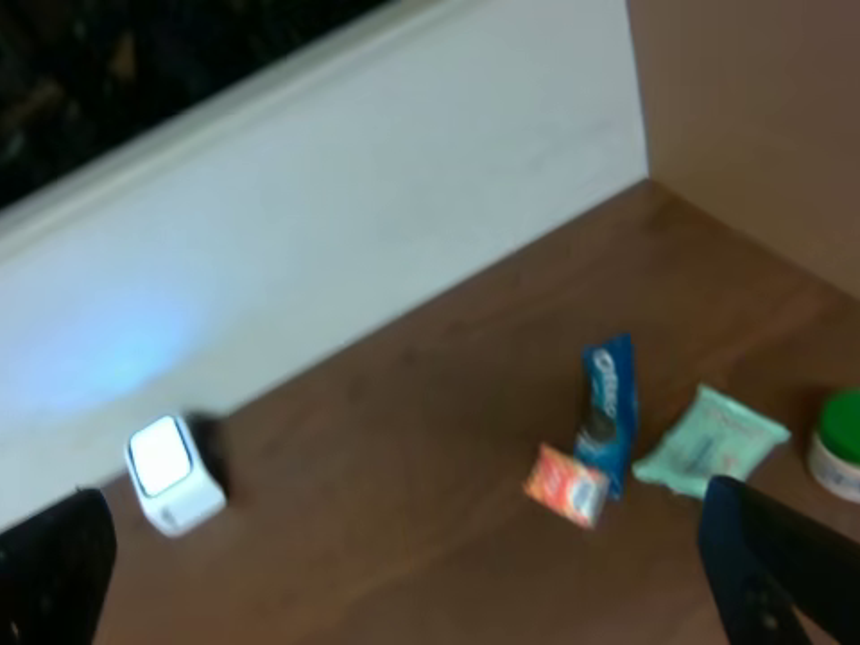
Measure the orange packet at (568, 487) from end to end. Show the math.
Actual span: about 7.0 cm
Edges: (534, 471), (602, 504)
Span in pixels = sqrt((602 - 534)^2 + (504 - 471)^2) = 76 px
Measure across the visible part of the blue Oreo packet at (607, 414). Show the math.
Actual span: about 5.7 cm
Edges: (585, 413), (637, 417)
Span in pixels = sqrt((637 - 585)^2 + (417 - 413)^2) = 52 px
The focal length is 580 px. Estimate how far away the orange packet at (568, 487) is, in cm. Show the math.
Distance = focal length * actual span / span in pixels = 580 * 7.0 / 76 = 53.4 cm
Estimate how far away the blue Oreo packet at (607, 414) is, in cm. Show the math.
Distance = focal length * actual span / span in pixels = 580 * 5.7 / 52 = 63.6 cm
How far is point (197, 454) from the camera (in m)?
0.727
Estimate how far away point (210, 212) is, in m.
0.667
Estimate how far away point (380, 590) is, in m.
0.607
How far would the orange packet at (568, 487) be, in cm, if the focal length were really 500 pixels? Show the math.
Distance = focal length * actual span / span in pixels = 500 * 7.0 / 76 = 46.1 cm
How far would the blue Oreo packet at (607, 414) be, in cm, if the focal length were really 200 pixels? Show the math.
Distance = focal length * actual span / span in pixels = 200 * 5.7 / 52 = 21.9 cm
